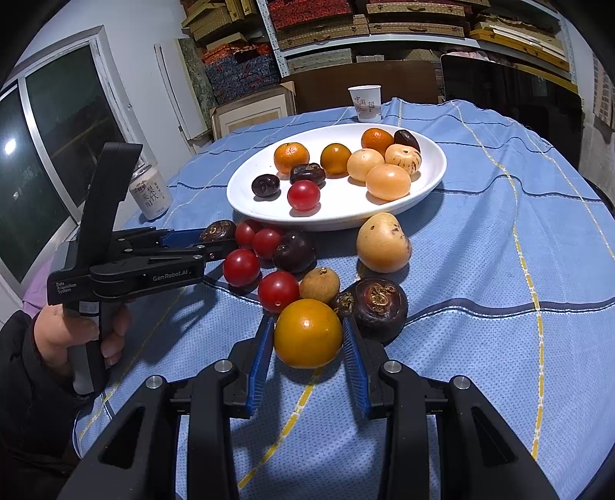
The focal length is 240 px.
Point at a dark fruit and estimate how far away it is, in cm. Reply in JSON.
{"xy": [295, 252], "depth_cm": 17.2}
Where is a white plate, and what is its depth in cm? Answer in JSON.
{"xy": [342, 200], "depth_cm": 23.2}
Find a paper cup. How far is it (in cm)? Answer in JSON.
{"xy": [366, 96], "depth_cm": 39.9}
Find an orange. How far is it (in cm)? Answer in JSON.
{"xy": [308, 330], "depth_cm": 10.8}
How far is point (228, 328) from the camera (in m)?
0.167
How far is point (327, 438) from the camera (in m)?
0.099
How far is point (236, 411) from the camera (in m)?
0.062
